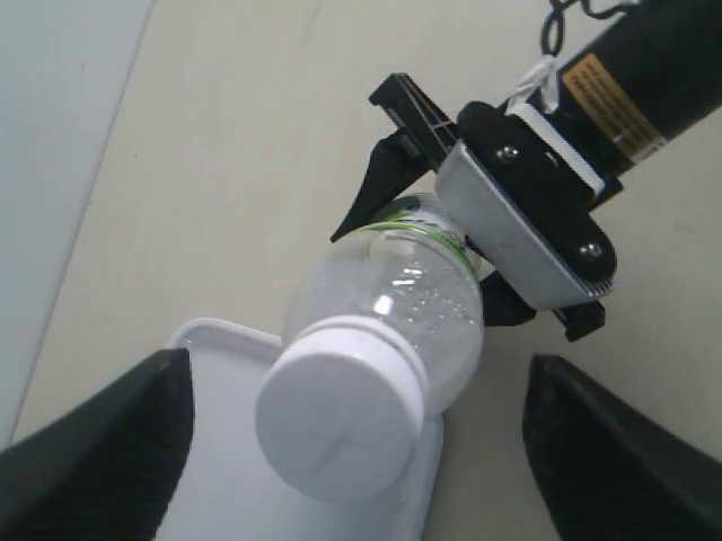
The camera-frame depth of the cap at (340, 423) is thirteen centimetres.
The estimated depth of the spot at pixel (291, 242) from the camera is thirty-eight centimetres.
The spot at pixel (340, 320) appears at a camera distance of fifteen centimetres.
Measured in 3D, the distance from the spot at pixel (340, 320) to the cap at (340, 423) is three centimetres.
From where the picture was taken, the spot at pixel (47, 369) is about forty-one centimetres away.
